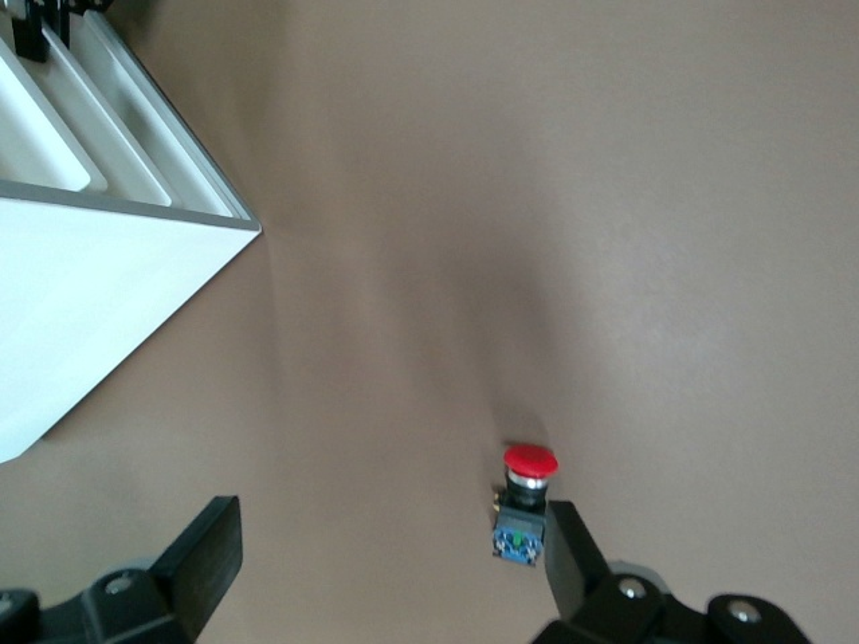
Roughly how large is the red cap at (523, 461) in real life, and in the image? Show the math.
True size ~ 3.8 cm
Edges: (505, 461), (557, 461)
Size in the image = 557 - 505 = 52 px
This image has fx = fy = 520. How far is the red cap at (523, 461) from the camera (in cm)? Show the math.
Distance from the camera = focal length * true size / size in the image = 520 * 3.8 / 52 = 38.0 cm
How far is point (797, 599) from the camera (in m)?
0.350
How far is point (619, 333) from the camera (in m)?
0.363
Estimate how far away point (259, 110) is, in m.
0.418
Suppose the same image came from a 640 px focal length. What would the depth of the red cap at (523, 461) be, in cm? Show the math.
Distance from the camera = focal length * true size / size in the image = 640 * 3.8 / 52 = 46.8 cm
